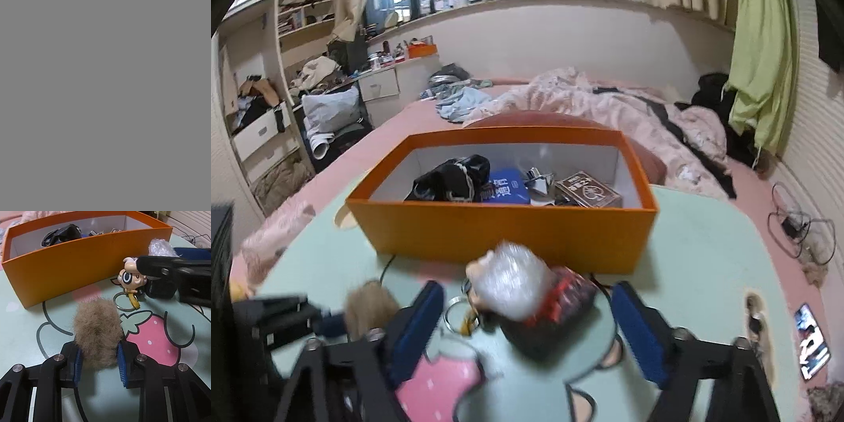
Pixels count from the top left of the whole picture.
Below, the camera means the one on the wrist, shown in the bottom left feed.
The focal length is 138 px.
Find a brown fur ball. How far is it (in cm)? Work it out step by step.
Pixel: (99, 329)
Edges: (74, 339), (121, 326)
Span in pixels = √((121 − 74)² + (339 − 326)²) = 49 px
True span ≈ 3.7 cm
Depth = focal length × true span / span in pixels = 138 × 3.7 / 49 = 10.4 cm
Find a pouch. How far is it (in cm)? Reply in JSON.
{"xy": [161, 289], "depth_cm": 15.1}
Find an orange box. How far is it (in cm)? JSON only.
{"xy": [78, 265], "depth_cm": 14.2}
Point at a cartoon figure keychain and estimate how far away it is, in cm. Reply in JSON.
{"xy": [131, 278], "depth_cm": 14.6}
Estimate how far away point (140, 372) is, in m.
0.071
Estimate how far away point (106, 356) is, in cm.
10.0
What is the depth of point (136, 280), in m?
0.145
